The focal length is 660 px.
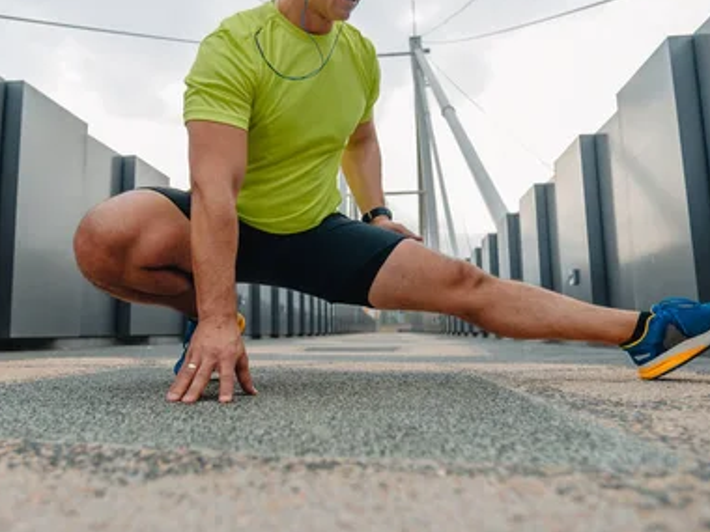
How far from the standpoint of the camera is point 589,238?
11.3 feet

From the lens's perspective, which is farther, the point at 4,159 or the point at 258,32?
the point at 4,159

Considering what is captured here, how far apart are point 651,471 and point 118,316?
3.89m

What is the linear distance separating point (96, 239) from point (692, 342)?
0.96 m

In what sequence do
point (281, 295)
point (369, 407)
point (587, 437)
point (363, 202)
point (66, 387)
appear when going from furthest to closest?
1. point (281, 295)
2. point (363, 202)
3. point (66, 387)
4. point (369, 407)
5. point (587, 437)

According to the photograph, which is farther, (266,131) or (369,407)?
(266,131)

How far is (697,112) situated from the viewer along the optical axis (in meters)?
2.19

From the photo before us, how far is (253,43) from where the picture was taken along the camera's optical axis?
1.04m

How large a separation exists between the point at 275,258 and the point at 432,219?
1240 centimetres

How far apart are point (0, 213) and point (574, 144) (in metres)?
2.91

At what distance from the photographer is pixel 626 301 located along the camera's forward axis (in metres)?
3.04

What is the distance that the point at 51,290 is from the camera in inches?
124

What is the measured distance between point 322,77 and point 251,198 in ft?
0.79

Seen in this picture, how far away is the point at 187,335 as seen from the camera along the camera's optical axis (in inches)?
48.6

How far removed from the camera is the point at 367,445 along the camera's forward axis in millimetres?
507

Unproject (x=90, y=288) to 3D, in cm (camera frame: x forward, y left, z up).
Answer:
(362, 148, -12)

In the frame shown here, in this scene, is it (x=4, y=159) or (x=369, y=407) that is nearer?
(x=369, y=407)

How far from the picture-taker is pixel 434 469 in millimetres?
426

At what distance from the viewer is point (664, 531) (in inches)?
12.0

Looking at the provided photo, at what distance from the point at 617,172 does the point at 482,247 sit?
4.93 meters

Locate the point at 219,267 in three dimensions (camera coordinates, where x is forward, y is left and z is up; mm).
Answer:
(876, 182, -2)

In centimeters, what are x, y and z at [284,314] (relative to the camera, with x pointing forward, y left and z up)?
(885, 95, -64)

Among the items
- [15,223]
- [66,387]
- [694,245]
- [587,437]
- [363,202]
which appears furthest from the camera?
[15,223]
